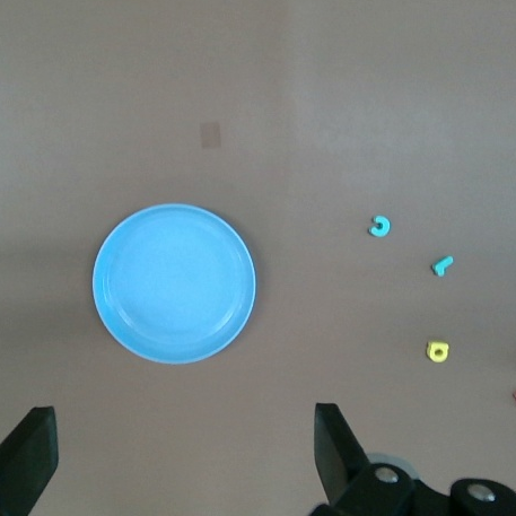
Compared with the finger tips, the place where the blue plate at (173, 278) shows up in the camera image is higher.
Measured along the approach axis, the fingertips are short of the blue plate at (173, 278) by 38.9 centimeters.
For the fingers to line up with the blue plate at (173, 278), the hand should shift 4.4 centimeters left.
